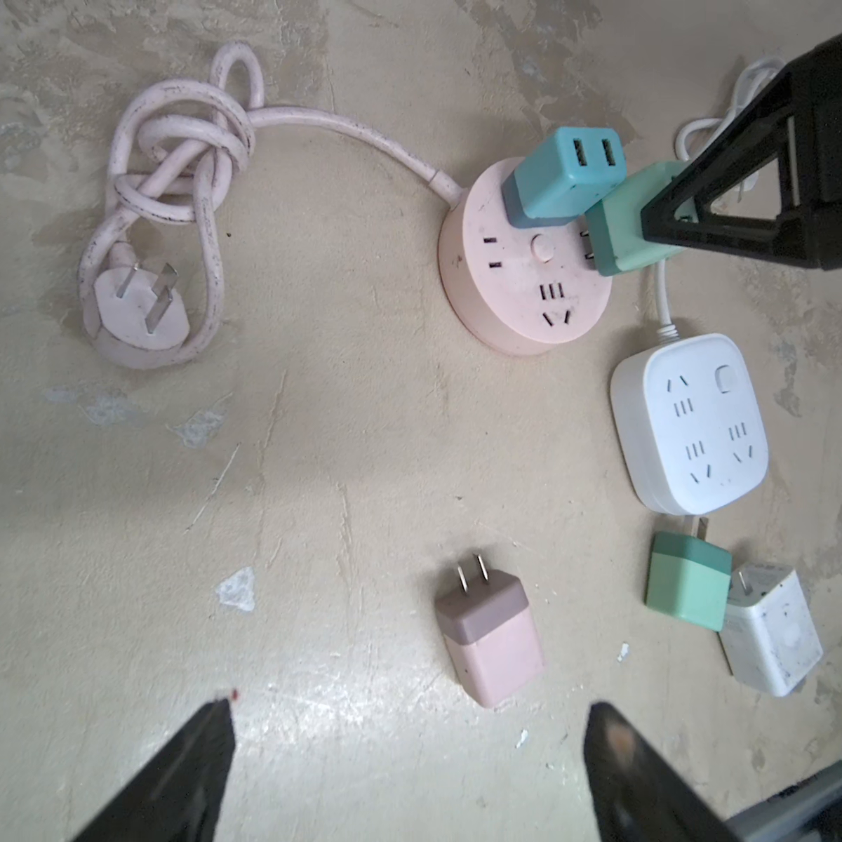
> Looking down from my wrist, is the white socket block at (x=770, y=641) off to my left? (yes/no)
no
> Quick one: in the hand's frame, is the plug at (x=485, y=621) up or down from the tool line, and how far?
The up/down offset of the plug at (x=485, y=621) from the tool axis, in the end effector's frame, is 96 mm down.
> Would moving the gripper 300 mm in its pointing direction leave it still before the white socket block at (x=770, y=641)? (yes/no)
no
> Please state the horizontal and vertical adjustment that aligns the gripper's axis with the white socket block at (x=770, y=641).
The gripper should go 222 mm right and 159 mm down.
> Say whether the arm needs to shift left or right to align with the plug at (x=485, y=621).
It's right for the plug at (x=485, y=621).
